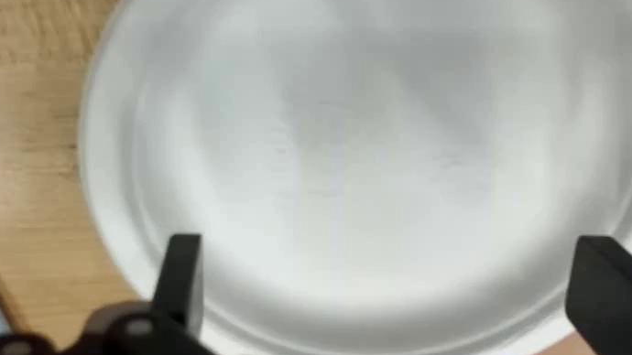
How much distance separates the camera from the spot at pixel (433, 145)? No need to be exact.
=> 19 centimetres
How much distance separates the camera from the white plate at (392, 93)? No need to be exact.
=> 18 centimetres
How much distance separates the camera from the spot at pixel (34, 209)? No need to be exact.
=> 20 centimetres
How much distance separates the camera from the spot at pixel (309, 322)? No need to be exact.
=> 21 centimetres
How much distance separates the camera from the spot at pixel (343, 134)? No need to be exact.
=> 18 centimetres
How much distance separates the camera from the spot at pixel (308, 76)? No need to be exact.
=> 17 centimetres
